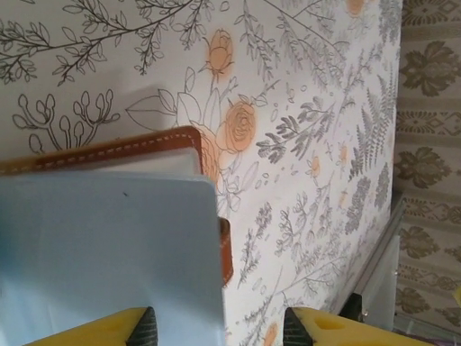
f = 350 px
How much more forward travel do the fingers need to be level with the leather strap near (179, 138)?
around 79mm

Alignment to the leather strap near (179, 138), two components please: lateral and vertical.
left 17mm, up 27mm

